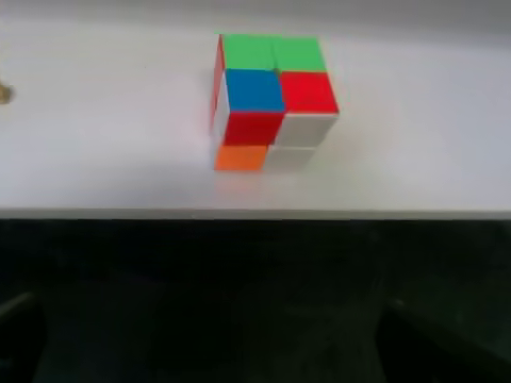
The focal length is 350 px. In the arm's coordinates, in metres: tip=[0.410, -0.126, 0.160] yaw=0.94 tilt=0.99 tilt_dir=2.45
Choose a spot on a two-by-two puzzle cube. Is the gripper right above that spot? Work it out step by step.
Two-by-two puzzle cube: at (274, 102)
Spot straight below the gripper: (190, 346)
Offset right in the picture ≈ 0.026 m
Offset up in the picture ≈ 0.091 m
Picture right, in the arm's axes = (cos(yaw), sin(yaw)) = (cos(0.94), sin(0.94)) = (0.590, 0.808)
Picture up, in the arm's axes = (-sin(yaw), cos(yaw)) = (-0.808, 0.590)
Move = offset right × picture right + offset up × picture up = 0.026 × (0.590, 0.808) + 0.091 × (-0.808, 0.590) = (-0.058, 0.075) m
Target = tip + move = (0.410, -0.126) + (-0.058, 0.075) = (0.352, -0.051) m
Length of the move = √((-0.058)² + 0.075²) = 0.095 m
Lined up (within 0.02 m)? 0.095 ≥ 0.02, so no
